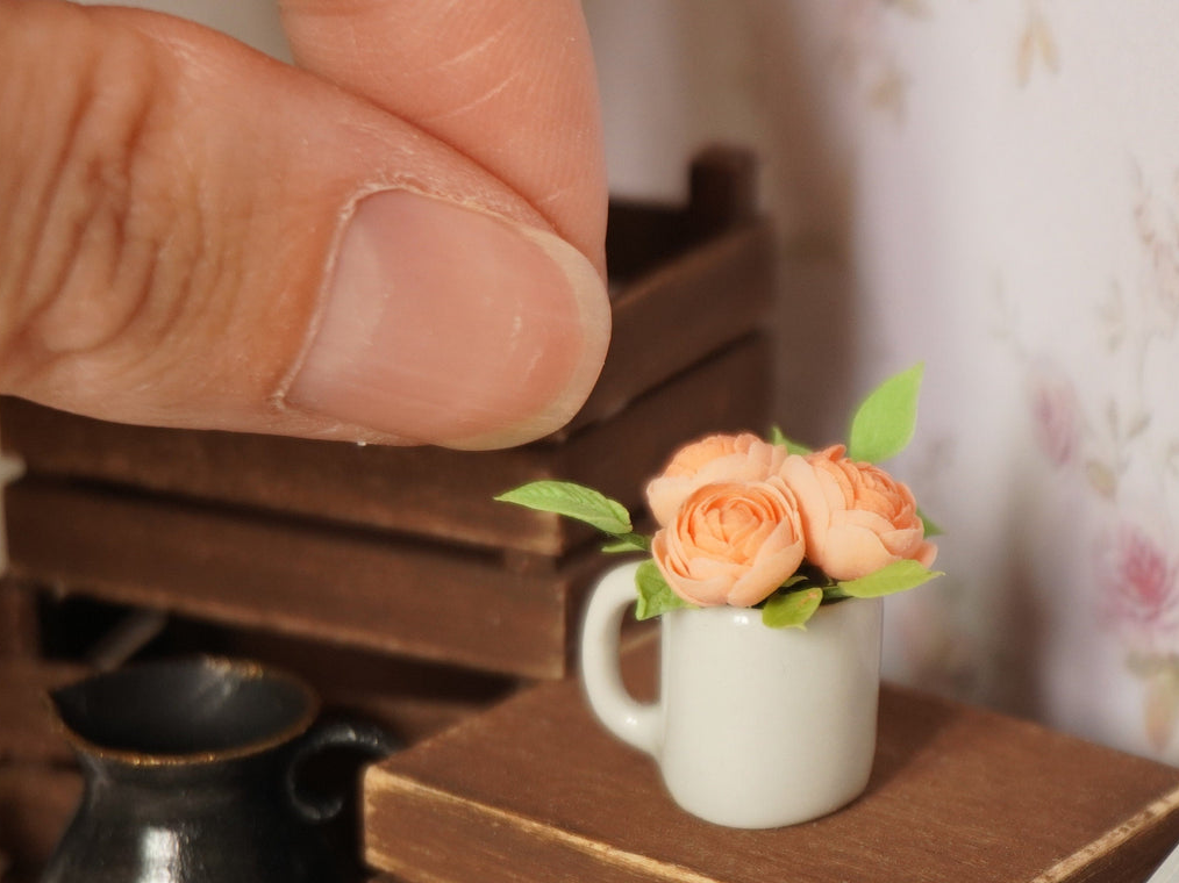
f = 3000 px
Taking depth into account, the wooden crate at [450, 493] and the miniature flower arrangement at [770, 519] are 29 mm apart.
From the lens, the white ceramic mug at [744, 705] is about 143 mm away.
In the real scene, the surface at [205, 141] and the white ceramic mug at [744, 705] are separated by 36 mm, point to point.
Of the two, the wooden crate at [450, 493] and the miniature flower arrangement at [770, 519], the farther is the wooden crate.
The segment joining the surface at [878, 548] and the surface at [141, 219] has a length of 37 mm.
